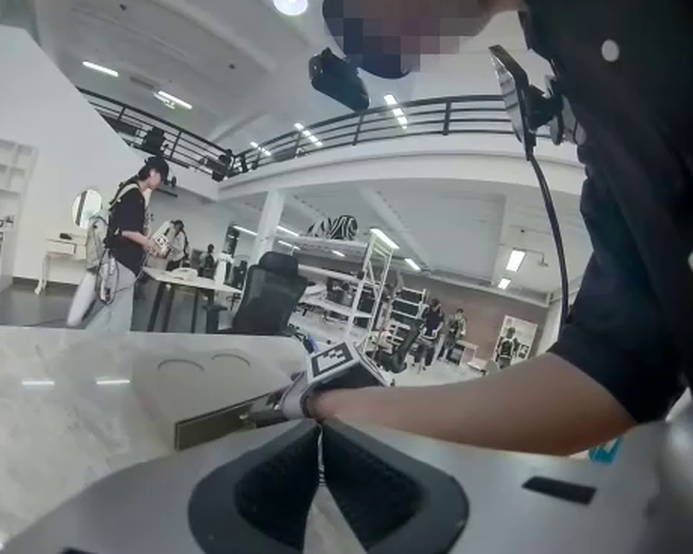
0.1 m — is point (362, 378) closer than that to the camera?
No
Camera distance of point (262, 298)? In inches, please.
It's roughly 65.0 in from the lens.
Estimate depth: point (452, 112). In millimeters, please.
Maybe 2274 mm.
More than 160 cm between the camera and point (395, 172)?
Yes
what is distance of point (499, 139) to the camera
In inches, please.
The camera is 71.5 in from point (499, 139).
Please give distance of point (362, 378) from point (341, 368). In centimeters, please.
Looks like 2.8 cm.
